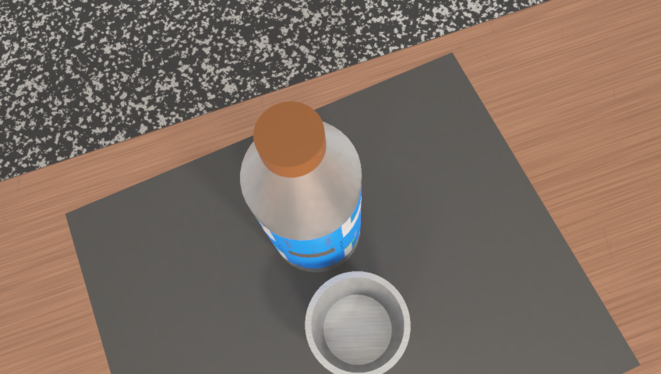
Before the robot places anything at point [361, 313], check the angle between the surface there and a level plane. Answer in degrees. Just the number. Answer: 0
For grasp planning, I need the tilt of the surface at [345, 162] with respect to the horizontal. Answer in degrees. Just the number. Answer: 61
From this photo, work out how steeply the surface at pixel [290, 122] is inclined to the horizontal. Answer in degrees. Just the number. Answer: 0
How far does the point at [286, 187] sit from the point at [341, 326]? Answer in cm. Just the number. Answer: 14
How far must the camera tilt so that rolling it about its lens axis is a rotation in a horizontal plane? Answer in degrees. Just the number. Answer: 19
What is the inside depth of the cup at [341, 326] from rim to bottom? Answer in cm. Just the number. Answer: 4
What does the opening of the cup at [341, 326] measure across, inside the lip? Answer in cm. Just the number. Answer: 5
